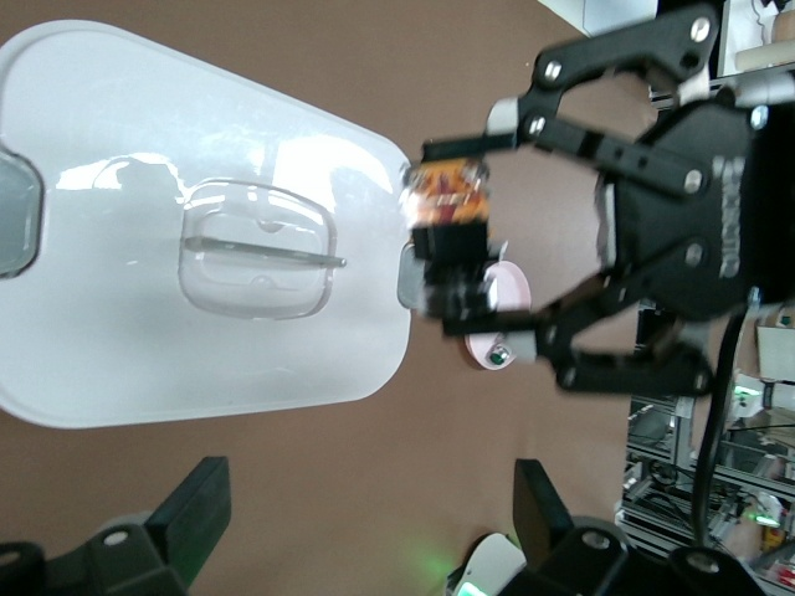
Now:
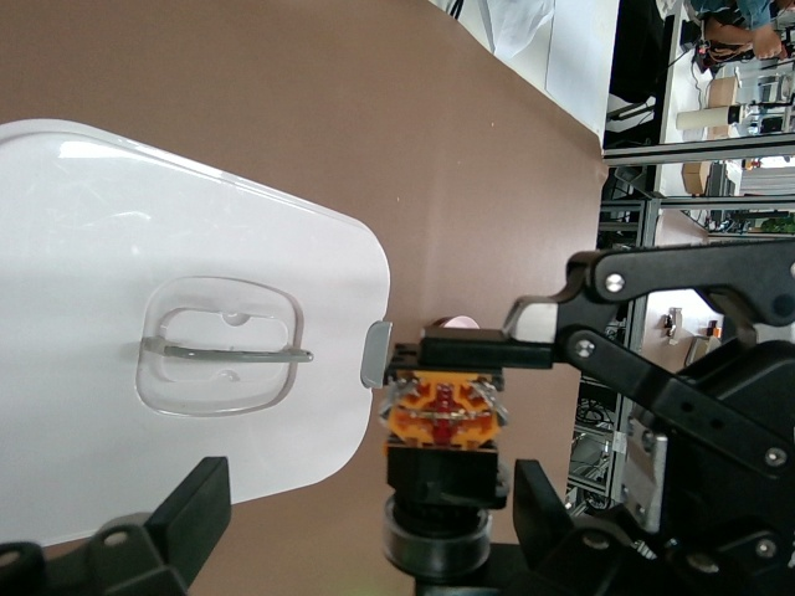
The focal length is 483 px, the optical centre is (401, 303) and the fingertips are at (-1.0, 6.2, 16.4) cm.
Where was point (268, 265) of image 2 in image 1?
[298, 175]
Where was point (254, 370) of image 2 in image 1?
[290, 278]
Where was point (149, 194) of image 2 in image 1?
[180, 95]
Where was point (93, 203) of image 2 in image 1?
[128, 100]
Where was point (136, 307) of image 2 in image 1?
[174, 204]
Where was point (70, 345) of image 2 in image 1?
[116, 236]
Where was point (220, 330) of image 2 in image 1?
[255, 235]
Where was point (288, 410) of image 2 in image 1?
[327, 321]
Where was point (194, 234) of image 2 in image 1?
[225, 138]
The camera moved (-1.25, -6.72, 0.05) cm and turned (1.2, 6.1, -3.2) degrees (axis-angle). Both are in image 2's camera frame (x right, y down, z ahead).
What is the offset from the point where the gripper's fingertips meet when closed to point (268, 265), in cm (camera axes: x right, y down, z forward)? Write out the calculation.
In image 1: (298, 175)
Lens distortion: small
Corrected for the turn = (298, 175) rotated by (-1.2, -6.1, 3.2) degrees = (251, 175)
Disparity in y = 175 − 265 = -90 px
Pixels from centre = 175 − 303 = -128 px
Depth = (focal length × move down − pixels from centre × move ahead) / disparity = (483 × (-6.72) − (-128) × 0.05) / (-90) = (-3245.76 − (-6.4)) / (-90) = -3239.36 / (-90) = 36.0 cm
Right of the camera = (x − centre x) × depth / focal length = (268 − 401) × 36.0 / 483 = -9.9 cm
Down from the camera = (y − centre y) × depth / focal length = (265 − 303) × 36.0 / 483 = -2.8 cm
Offset = (right, down, depth) − fingertips = (-9.9, -2.8, 36.0) − (-1.0, 6.2, 16.4) = (-8.9, -9.0, 19.6) cm
Between the fingers? no
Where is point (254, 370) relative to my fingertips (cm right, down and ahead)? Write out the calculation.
In image 1: (290, 278)
Lens distortion: small
Corrected for the turn = (290, 278) rotated by (-1.2, -6.1, 3.2) degrees = (236, 280)
Disparity in y = 280 − 370 = -90 px
Pixels from centre = 280 − 303 = -23 px
Depth = (focal length × move down − pixels from centre × move ahead) / disparity = (483 × (-6.72) − (-23) × 0.05) / (-90) = (-3245.76 − (-1.15)) / (-90) = -3244.61 / (-90) = 36.1 cm
Right of the camera = (x − centre x) × depth / focal length = (254 − 401) × 36.1 / 483 = -11.0 cm
Down from the camera = (y − centre y) × depth / focal length = (370 − 303) × 36.1 / 483 = 5.0 cm
Offset = (right, down, depth) − fingertips = (-11.0, 5.0, 36.1) − (-1.0, 6.2, 16.4) = (-10.0, -1.2, 19.7) cm
Between the fingers? no
